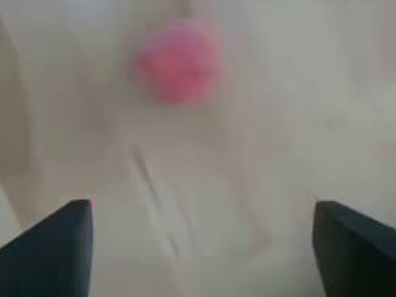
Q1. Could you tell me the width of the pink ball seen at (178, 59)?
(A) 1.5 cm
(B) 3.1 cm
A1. B

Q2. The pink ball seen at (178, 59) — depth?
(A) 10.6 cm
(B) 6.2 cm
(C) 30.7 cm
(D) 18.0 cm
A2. D

